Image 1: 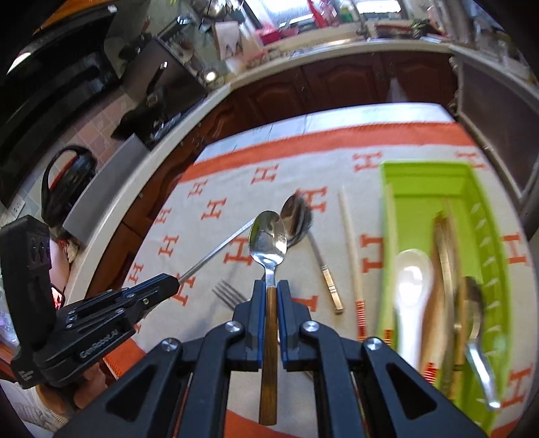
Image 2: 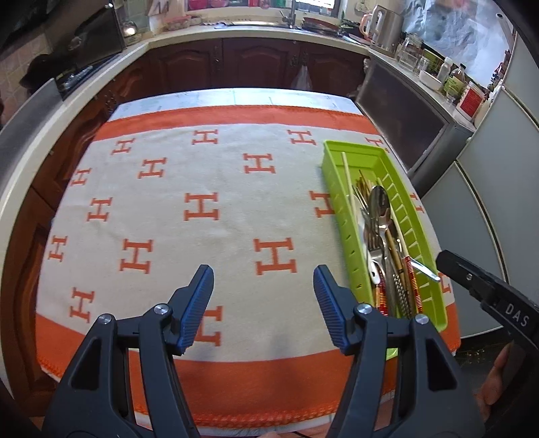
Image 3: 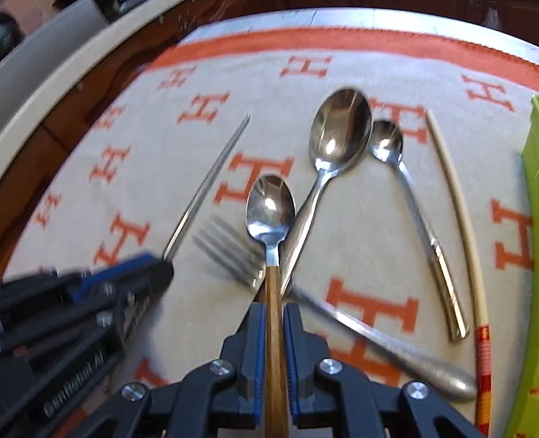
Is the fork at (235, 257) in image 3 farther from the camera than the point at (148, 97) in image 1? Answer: no
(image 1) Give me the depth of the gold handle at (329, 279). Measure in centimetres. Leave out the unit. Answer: 19.1
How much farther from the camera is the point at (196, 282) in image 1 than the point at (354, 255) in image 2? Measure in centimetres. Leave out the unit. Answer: 5.4
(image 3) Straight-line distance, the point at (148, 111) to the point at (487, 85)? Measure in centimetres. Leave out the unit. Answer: 35.6
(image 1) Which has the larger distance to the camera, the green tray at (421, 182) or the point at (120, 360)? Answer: point at (120, 360)
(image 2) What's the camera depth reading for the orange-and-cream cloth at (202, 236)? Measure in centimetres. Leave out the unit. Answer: 24.5
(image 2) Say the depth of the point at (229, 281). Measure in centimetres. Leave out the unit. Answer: 21.8
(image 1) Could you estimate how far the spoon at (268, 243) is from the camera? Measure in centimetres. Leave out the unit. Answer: 14.4
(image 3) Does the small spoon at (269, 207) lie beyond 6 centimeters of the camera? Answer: yes
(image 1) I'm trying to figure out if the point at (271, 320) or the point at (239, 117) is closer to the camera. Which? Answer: point at (271, 320)
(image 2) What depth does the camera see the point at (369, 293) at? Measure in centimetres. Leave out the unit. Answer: 17.4
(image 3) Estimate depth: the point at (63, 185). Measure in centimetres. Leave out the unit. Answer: 27.6
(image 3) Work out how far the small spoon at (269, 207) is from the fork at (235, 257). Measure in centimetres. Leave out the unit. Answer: 3.6
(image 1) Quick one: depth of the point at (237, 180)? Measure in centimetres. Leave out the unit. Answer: 37.6
